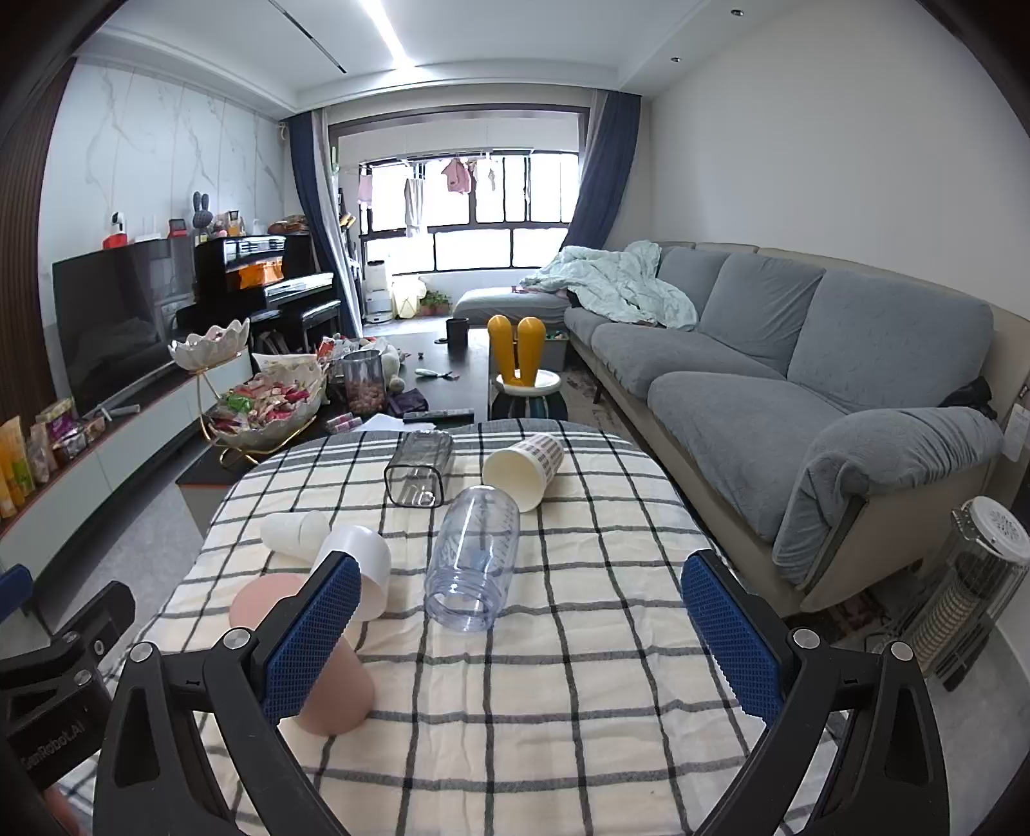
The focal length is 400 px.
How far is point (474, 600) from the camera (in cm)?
27.3
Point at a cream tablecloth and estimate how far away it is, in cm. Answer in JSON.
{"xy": [515, 708], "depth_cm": 23.1}
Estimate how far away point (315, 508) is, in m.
0.43
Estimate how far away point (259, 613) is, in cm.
17.3
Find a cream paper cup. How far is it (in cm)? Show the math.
Pixel: (525, 470)
Endpoints: (503, 448), (550, 484)
Size in pixels = sqrt((550 - 503)^2 + (484 - 448)^2) = 59 px
True size ≈ 6.1 cm
Distance from the camera = focal length * true size / size in pixels = 400 * 6.1 / 59 = 41.4 cm
